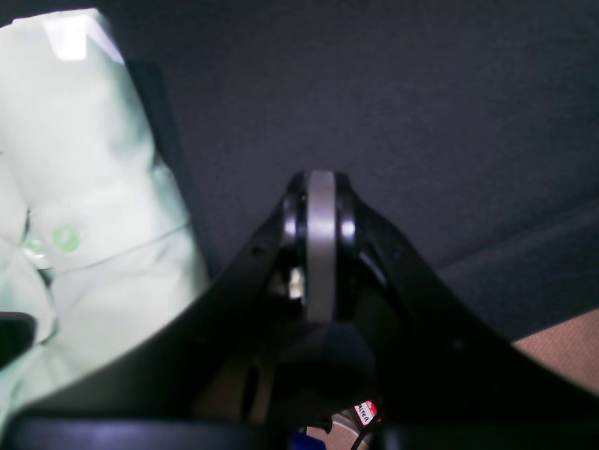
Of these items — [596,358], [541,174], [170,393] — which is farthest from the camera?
[596,358]

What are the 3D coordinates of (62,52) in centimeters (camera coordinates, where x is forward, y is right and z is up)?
(19.6, -12.9, 9.4)

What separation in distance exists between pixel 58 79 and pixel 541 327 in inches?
12.45

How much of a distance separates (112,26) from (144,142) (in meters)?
0.078

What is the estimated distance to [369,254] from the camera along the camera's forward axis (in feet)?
0.272

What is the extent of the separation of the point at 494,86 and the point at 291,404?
0.767 ft

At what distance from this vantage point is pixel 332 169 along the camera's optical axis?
20.9 centimetres

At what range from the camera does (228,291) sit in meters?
0.070

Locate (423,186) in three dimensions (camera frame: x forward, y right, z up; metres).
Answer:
(0.203, 0.076, 0.023)

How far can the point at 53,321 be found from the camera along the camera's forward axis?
218 millimetres

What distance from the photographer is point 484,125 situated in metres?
0.195

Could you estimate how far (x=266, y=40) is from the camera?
20.7cm

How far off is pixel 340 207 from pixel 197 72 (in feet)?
0.542

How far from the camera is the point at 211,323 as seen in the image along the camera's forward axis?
0.205 feet

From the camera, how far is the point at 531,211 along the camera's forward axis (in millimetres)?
196

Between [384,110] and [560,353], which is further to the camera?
[560,353]

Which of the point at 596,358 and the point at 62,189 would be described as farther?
the point at 596,358
